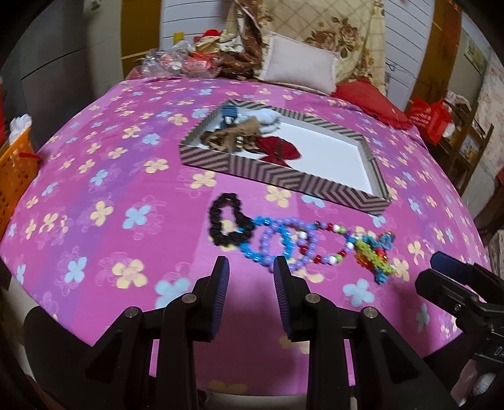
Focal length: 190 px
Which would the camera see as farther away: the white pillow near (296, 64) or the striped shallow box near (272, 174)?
The white pillow.
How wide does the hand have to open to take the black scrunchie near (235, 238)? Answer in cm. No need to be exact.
4 cm.
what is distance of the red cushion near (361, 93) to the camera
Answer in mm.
687 mm.
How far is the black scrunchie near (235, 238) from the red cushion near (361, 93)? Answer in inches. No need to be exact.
37 in.
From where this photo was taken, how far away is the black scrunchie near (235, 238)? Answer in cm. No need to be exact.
20 cm.
